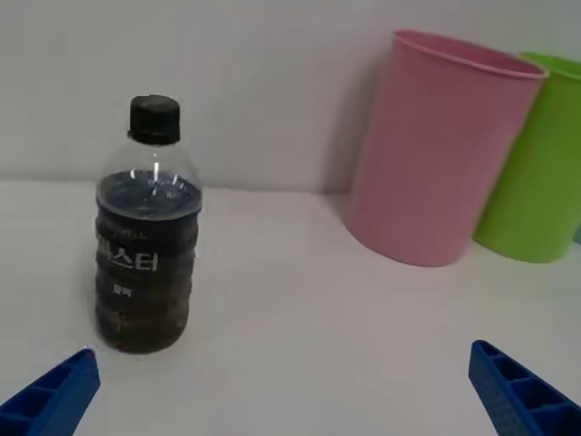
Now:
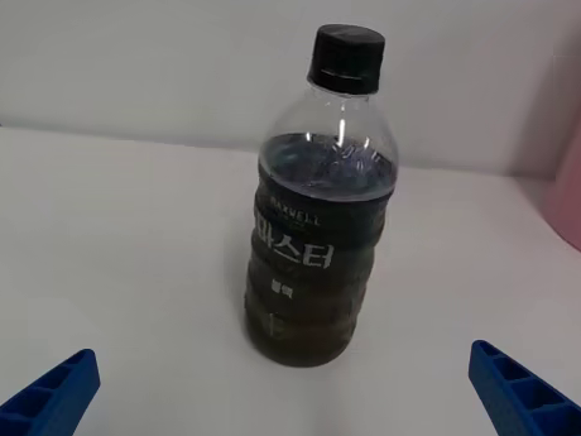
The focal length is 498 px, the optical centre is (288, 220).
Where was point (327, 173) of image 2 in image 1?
[148, 201]
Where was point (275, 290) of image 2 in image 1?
[117, 292]
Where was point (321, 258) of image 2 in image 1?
[149, 263]
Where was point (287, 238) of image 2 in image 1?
[122, 250]
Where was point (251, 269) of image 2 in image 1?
[98, 280]
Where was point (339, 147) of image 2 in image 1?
[154, 182]
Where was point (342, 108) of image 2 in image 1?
[155, 154]
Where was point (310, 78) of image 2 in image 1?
[129, 134]
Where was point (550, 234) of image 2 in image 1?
[346, 236]
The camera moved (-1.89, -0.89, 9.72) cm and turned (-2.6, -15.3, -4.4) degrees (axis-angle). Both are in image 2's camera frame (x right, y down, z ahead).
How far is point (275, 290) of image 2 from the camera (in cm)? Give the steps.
Match in image 1: (117, 292)
Lens distortion: small
With the camera's turn undone = (117, 292) rotated by (2.6, 15.3, 4.4) degrees = (253, 258)
Shift in y = 258 - 290 = -32 px
Pixels from centre = 258 - 220 = 38 px
Depth = (focal length * move down - pixels from centre * move ahead) / shift = (498 * (-0.89) - 38 * 9.72) / (-32) = (-443.22 - 369.36) / (-32) = -812.58 / (-32) = 25.4 cm
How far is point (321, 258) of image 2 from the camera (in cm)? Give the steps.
Match in image 1: (149, 263)
Lens distortion: small
With the camera's turn undone = (149, 263) rotated by (2.6, 15.3, 4.4) degrees = (284, 234)
Shift in x = 284 - 321 = -37 px
Pixels from centre = 284 - 288 = -4 px
Depth = (focal length * move right - pixels from centre * move ahead) / shift = (498 * (-1.89) - (-4) * 9.72) / (-37) = (-941.22 - (-38.88)) / (-37) = -902.34 / (-37) = 24.4 cm
